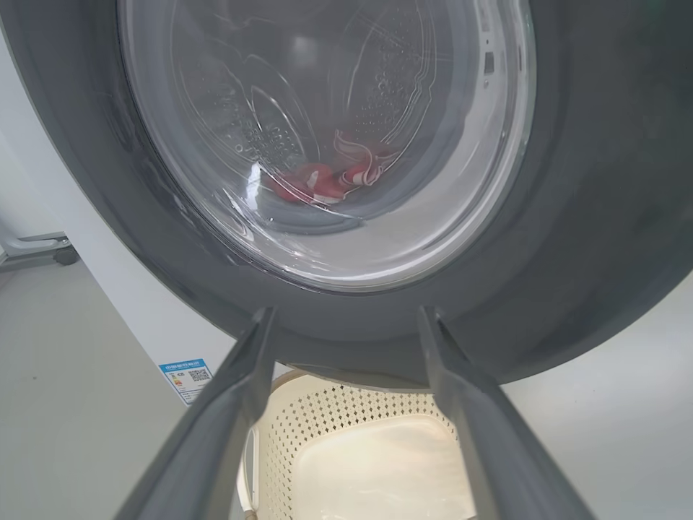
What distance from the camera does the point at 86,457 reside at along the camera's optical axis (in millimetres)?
492

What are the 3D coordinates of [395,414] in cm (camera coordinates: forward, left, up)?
(47.5, -6.5, -20.8)

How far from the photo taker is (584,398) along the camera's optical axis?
489mm

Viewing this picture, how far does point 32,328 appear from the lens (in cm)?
70.9

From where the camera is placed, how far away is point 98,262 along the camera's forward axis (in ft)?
1.129

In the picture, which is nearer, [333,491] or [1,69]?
[1,69]

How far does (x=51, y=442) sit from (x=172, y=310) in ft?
1.146

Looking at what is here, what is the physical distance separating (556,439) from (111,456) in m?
0.605

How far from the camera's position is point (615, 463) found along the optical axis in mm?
422

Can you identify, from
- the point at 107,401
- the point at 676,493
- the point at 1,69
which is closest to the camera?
the point at 1,69

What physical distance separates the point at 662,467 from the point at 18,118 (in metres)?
0.740

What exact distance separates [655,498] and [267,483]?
436 mm

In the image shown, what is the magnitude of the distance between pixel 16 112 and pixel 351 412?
1.495 ft

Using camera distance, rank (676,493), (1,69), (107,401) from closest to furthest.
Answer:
(1,69), (676,493), (107,401)

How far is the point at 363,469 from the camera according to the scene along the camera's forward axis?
443 millimetres

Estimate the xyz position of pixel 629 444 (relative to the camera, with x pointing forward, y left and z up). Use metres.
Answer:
(0.437, -0.355, -0.232)

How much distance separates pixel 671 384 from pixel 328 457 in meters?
0.493

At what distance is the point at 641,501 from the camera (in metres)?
0.388

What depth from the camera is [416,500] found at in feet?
1.348

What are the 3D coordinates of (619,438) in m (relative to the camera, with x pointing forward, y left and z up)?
(0.443, -0.346, -0.227)

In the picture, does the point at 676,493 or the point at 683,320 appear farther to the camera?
the point at 683,320

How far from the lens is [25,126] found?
25.8 cm
